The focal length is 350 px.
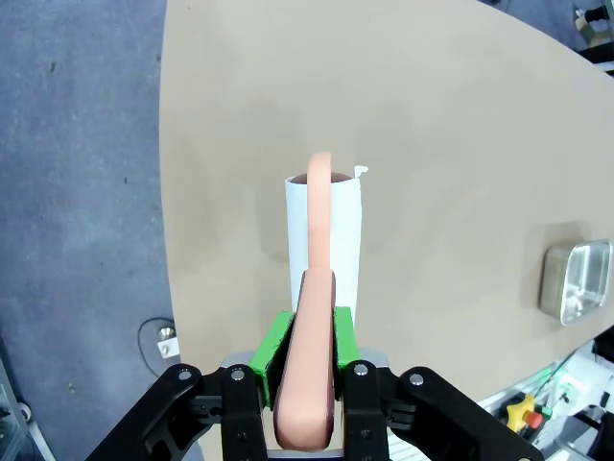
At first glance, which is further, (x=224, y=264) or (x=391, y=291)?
(x=391, y=291)

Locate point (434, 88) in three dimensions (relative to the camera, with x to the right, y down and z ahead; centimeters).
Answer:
(14.9, -17.1, 36.3)

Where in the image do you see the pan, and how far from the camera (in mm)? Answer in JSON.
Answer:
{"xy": [576, 280], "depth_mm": 504}

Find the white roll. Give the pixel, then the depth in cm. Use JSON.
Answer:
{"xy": [345, 241], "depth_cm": 20.1}

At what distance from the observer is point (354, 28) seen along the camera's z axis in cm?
32.7

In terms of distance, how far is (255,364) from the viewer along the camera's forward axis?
0.366ft

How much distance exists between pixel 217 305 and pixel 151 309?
821 millimetres

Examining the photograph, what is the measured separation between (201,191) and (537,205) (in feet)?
1.513

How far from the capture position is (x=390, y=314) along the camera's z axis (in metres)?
0.380

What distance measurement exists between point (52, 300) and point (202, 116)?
3.288ft

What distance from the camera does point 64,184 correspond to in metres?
0.886

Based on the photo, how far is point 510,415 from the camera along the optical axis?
660 mm

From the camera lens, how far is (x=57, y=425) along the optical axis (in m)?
0.935

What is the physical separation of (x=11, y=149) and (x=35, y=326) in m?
0.587

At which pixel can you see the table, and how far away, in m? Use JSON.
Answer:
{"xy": [432, 144], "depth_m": 0.370}

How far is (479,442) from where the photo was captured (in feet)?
0.240

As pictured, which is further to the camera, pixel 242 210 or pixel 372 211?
pixel 372 211

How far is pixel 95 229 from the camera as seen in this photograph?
0.933m

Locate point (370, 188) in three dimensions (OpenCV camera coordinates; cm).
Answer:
(6.7, -4.8, 35.3)

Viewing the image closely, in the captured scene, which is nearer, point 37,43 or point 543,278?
point 543,278
